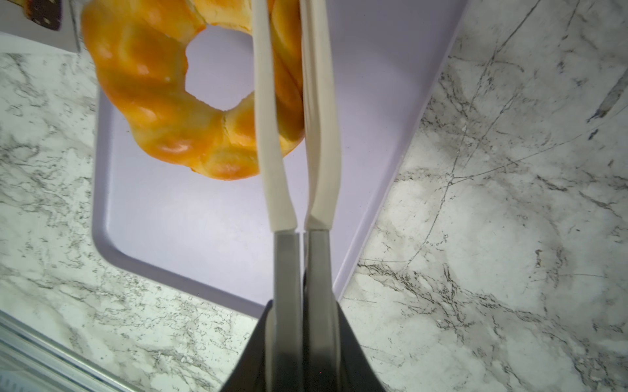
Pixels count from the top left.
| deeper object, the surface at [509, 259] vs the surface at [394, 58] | The surface at [509, 259] |
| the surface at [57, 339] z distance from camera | 11in |
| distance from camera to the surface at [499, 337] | 9in |
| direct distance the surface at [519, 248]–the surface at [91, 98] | 17in |
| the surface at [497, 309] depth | 9in |
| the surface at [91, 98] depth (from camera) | 8in |
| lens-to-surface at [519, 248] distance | 8in |
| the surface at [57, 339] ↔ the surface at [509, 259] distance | 22in |
